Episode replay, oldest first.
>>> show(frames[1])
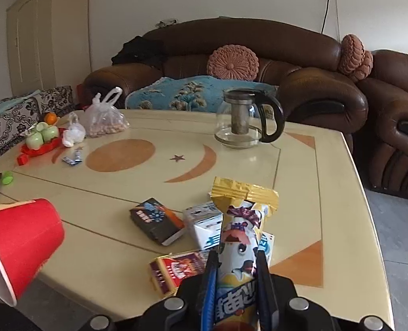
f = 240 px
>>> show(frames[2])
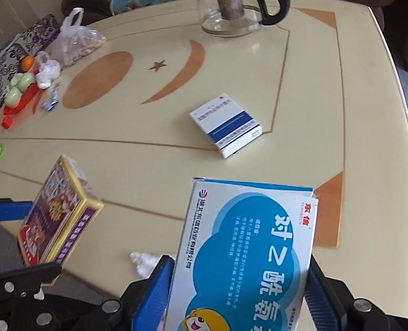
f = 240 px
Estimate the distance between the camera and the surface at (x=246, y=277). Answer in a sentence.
From where the picture was taken, the surface at (x=246, y=277) is about 9.3 cm away.
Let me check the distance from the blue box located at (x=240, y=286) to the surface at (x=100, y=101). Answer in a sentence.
The vector from the blue box located at (x=240, y=286) to the surface at (x=100, y=101) has a length of 46.4 cm.
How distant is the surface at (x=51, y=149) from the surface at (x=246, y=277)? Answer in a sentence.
The surface at (x=246, y=277) and the surface at (x=51, y=149) are 48.5 cm apart.
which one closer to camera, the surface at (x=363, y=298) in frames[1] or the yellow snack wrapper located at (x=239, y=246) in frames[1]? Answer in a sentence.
Depth-wise, of the surface at (x=363, y=298) in frames[1] and the yellow snack wrapper located at (x=239, y=246) in frames[1], the nearer is the yellow snack wrapper located at (x=239, y=246) in frames[1].
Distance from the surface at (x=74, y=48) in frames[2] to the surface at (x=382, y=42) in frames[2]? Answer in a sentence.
The surface at (x=382, y=42) in frames[2] and the surface at (x=74, y=48) in frames[2] are 78.4 cm apart.
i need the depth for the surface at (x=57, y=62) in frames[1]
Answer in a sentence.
In camera coordinates, the surface at (x=57, y=62) in frames[1] has a depth of 210.4 cm.
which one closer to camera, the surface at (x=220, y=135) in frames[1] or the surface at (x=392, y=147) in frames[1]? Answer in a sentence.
From the camera's viewpoint, the closer of the surface at (x=220, y=135) in frames[1] and the surface at (x=392, y=147) in frames[1] is the surface at (x=220, y=135) in frames[1].
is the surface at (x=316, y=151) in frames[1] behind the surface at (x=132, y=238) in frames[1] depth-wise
yes
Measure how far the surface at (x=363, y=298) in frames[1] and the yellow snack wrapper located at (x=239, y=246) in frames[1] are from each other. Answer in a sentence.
The distance from the surface at (x=363, y=298) in frames[1] to the yellow snack wrapper located at (x=239, y=246) in frames[1] is 28.7 cm.
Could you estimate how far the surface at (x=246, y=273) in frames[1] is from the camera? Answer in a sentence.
Measured from the camera, the surface at (x=246, y=273) in frames[1] is 9.3 cm away.
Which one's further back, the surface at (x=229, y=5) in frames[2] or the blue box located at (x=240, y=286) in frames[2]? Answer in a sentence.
Checking the surface at (x=229, y=5) in frames[2] against the blue box located at (x=240, y=286) in frames[2], the farther from the camera turns out to be the surface at (x=229, y=5) in frames[2].
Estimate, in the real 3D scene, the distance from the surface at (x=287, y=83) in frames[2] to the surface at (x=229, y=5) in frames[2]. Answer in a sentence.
The straight-line distance between the surface at (x=287, y=83) in frames[2] and the surface at (x=229, y=5) in frames[2] is 21.4 cm.
